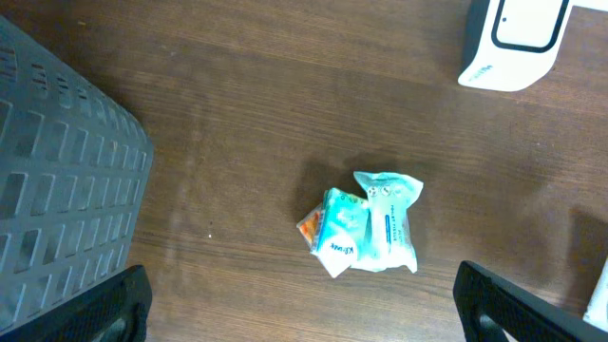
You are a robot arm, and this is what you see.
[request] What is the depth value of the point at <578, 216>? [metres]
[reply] 0.395 m
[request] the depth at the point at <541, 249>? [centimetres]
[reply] 39.1 cm
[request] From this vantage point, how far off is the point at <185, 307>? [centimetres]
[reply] 37.6 cm
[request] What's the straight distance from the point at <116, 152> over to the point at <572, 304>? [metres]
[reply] 0.557 m
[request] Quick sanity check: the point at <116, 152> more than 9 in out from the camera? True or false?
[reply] True
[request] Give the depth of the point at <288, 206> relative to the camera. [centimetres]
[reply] 38.9 cm
